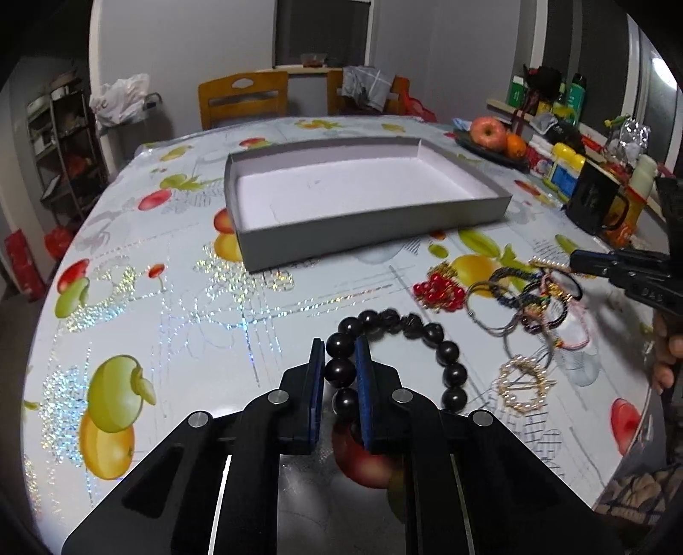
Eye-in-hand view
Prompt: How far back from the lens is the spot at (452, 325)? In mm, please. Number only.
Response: 166

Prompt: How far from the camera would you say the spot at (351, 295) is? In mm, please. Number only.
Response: 180

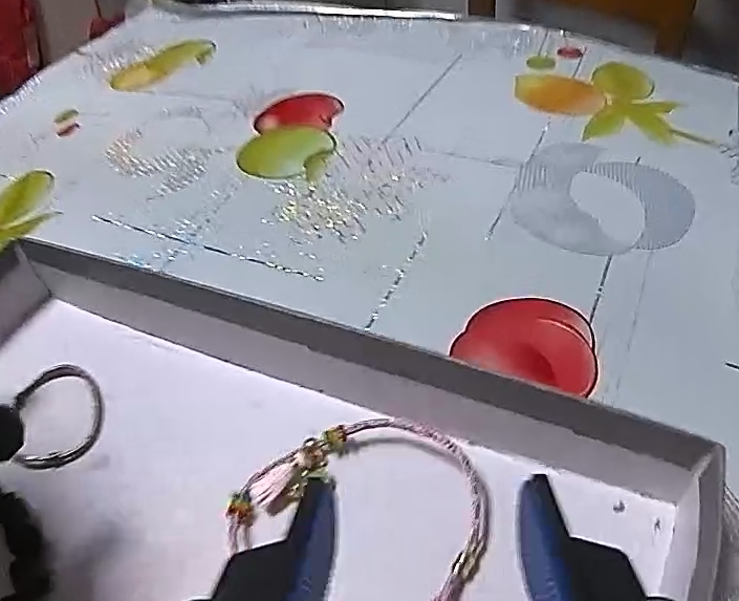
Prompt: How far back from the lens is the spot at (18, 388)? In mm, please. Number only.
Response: 246

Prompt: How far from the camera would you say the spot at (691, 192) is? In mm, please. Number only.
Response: 293

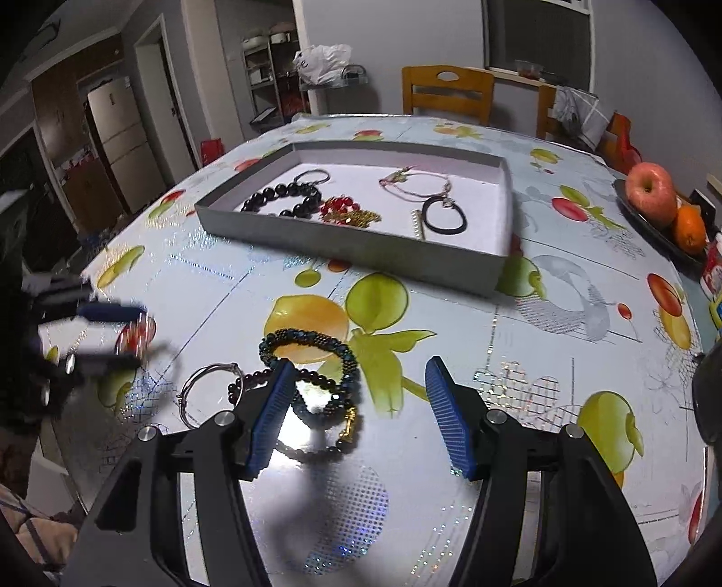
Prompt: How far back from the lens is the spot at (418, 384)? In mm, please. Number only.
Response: 140

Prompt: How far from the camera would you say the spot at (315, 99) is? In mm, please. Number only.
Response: 1276

